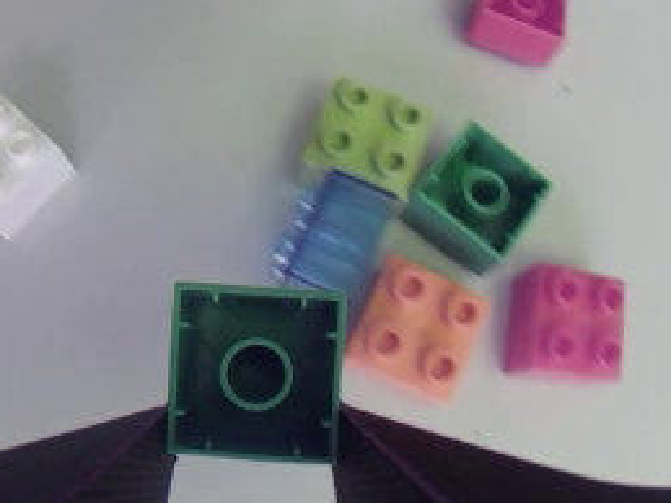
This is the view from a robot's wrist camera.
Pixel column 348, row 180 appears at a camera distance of 15 centimetres.
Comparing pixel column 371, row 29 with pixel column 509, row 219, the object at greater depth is pixel column 371, row 29.
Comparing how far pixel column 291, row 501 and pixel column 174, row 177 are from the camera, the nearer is pixel column 291, row 501.
